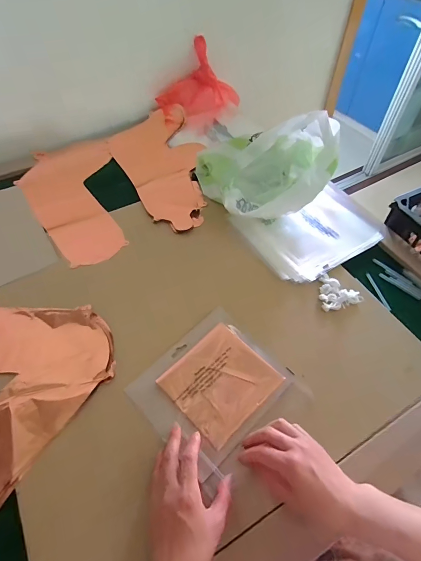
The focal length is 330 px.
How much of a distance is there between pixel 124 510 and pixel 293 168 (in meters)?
0.671

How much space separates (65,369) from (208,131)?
0.673 m

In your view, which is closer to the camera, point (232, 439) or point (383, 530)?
point (383, 530)

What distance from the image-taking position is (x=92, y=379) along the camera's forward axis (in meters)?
0.468

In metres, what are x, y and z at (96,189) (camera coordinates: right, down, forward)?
(-0.262, -0.207, 0.746)

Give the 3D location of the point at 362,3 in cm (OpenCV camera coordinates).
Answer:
(50.1, -91.5, 107.6)

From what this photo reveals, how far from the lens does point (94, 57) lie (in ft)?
2.570

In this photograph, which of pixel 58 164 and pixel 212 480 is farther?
pixel 58 164

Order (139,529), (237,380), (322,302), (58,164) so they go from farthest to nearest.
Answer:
1. (58,164)
2. (322,302)
3. (237,380)
4. (139,529)

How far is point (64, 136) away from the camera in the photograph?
824mm

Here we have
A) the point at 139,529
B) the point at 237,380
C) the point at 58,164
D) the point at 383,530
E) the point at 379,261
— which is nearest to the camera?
the point at 383,530

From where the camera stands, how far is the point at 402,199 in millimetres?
660

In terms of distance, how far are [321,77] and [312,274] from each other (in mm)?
1038

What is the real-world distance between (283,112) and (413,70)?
90.1cm

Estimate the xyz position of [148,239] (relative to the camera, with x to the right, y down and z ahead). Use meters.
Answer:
(-0.123, -0.082, 0.645)

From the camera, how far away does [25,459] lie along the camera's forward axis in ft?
1.334

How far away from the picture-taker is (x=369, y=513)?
1.113 ft

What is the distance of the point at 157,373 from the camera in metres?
0.480

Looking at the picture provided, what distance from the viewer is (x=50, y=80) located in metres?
0.763

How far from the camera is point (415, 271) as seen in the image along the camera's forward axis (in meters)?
0.605

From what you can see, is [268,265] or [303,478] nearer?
[303,478]

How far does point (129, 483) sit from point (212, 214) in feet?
1.611

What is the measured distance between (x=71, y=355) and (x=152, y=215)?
1.058ft
